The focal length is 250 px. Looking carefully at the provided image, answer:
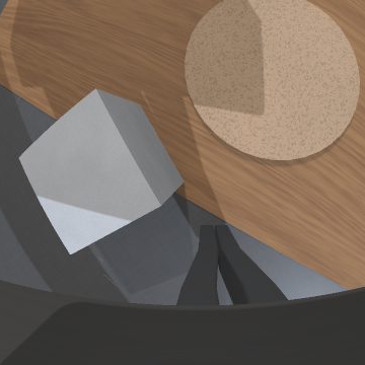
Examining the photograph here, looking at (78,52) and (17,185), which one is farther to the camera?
(17,185)

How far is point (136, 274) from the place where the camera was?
0.158 m

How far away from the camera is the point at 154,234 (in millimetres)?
150

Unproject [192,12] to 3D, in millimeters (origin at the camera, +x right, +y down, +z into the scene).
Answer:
(5, -100, 122)

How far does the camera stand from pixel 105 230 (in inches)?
3.78

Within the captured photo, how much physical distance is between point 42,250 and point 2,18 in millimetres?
206

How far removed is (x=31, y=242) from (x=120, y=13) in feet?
0.594

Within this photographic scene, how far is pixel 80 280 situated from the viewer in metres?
0.169

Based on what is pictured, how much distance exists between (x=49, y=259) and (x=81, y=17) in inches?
7.16

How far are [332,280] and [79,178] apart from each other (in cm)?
16.2

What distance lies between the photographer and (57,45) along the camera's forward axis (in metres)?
0.139

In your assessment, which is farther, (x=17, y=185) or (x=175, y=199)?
(x=17, y=185)

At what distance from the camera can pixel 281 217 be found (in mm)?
134

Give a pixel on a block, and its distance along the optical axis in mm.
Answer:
(99, 169), 92 mm

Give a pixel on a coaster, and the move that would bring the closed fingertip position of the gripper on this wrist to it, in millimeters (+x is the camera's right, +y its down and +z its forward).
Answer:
(272, 76), offset (29, -88, -23)

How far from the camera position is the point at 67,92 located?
0.143m

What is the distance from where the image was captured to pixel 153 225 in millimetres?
149

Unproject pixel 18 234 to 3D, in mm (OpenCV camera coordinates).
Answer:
(-139, 44, 174)
